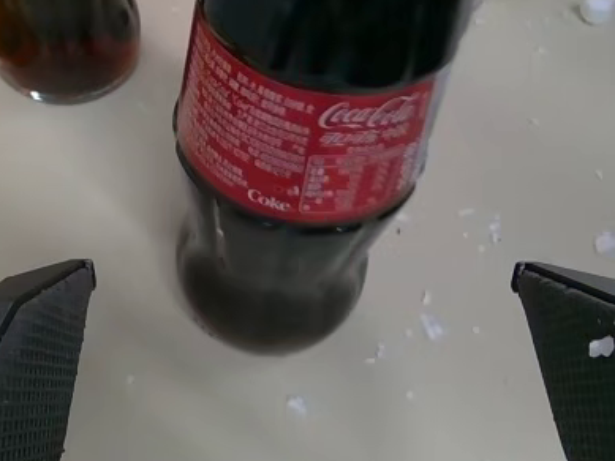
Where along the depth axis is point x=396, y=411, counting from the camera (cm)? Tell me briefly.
18.5 cm or so.
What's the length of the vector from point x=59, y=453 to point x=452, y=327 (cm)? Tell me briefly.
Around 14.3 cm.
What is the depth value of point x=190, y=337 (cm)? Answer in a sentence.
Its depth is about 18.5 cm.
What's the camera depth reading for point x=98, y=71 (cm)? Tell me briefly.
Looks like 22.4 cm.
